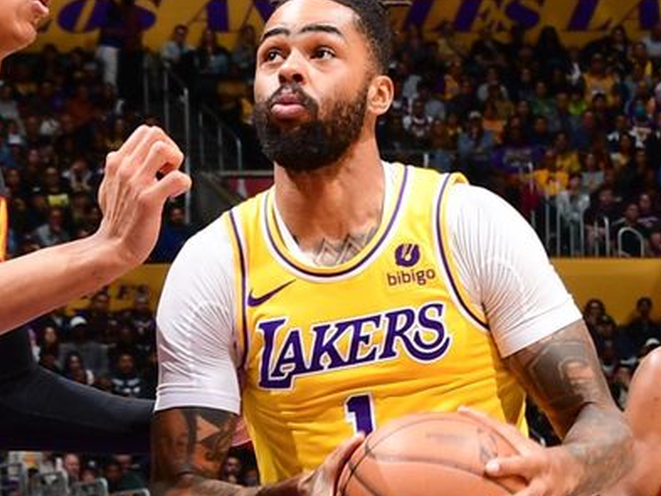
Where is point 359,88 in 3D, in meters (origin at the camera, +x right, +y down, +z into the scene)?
(0.07, -0.39, 4.87)

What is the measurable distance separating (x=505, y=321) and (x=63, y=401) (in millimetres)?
1060

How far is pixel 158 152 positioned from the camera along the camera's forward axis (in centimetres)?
372

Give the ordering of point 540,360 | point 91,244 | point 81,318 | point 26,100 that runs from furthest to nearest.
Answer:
point 26,100 → point 81,318 → point 540,360 → point 91,244

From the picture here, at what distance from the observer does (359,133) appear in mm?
4854

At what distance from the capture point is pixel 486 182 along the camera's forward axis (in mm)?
21945

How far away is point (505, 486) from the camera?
3.88 m

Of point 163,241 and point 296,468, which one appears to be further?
point 163,241

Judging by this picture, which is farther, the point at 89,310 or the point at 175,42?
the point at 175,42

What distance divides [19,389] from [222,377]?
1.61 feet

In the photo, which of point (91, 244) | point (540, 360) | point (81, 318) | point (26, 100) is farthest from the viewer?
point (26, 100)

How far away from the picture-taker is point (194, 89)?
2476 centimetres

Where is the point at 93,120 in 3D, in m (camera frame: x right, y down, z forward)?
(-2.81, -1.52, 23.54)

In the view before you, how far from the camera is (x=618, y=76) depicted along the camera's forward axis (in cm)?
2665

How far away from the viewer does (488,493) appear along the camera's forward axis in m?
3.86

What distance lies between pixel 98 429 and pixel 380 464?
1072 millimetres

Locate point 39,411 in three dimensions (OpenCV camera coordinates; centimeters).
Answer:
(-69, 39, 472)

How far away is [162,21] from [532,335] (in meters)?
22.4

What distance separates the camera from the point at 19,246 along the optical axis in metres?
19.8

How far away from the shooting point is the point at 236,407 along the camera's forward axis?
471 cm

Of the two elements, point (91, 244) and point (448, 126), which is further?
point (448, 126)

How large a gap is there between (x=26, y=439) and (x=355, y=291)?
875 millimetres

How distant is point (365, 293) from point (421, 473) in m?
0.85
